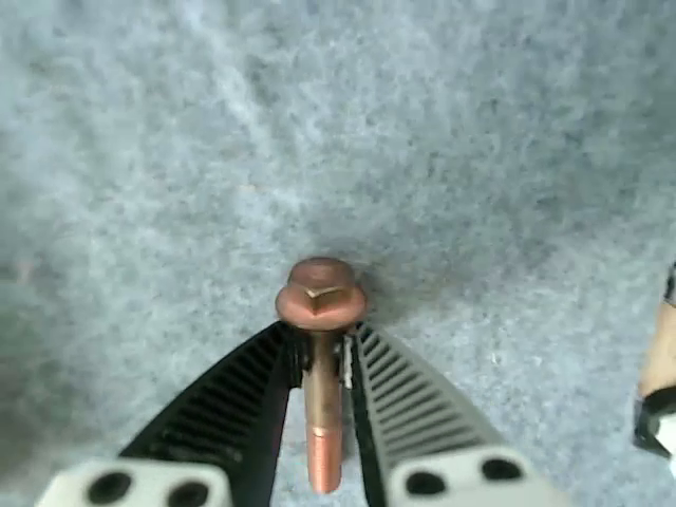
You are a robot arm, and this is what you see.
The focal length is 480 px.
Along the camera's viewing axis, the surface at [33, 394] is 122 millimetres out.
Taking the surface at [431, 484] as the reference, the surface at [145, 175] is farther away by 26 millimetres.
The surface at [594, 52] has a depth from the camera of 102 millimetres.
